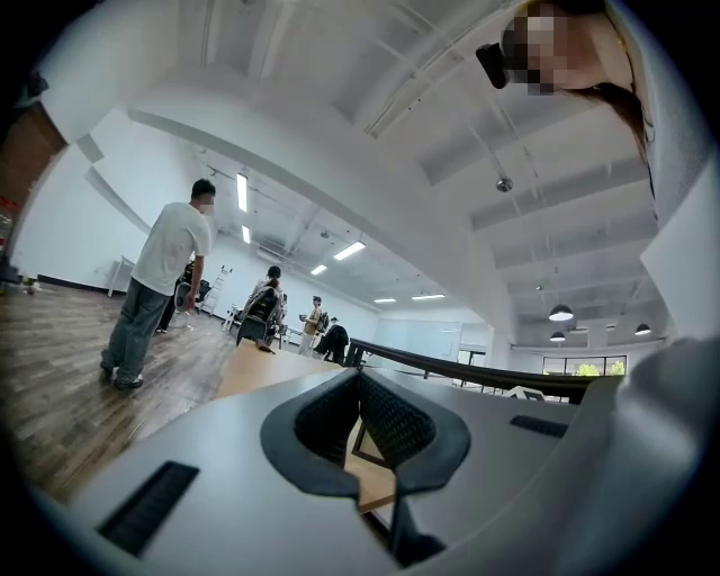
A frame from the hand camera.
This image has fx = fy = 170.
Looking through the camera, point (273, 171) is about 4.5 feet away.
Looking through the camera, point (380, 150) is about 6.4 feet away.
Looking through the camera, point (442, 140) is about 6.2 feet away.
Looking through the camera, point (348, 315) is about 19.7 feet away.
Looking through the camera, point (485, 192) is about 8.0 feet away.
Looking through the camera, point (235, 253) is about 16.6 feet away.
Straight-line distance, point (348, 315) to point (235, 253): 14.9 feet.
